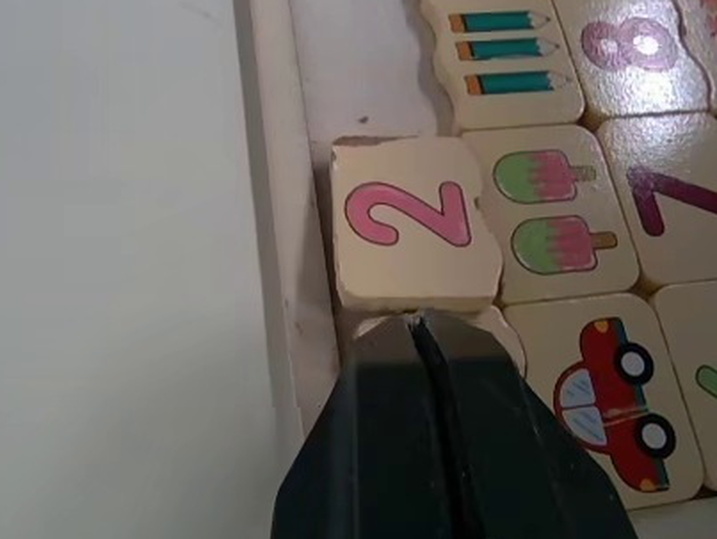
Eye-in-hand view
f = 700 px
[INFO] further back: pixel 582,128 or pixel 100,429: pixel 582,128
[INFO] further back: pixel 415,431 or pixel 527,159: pixel 527,159
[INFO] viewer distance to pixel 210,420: 11.5 cm
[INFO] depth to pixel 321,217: 12.9 cm
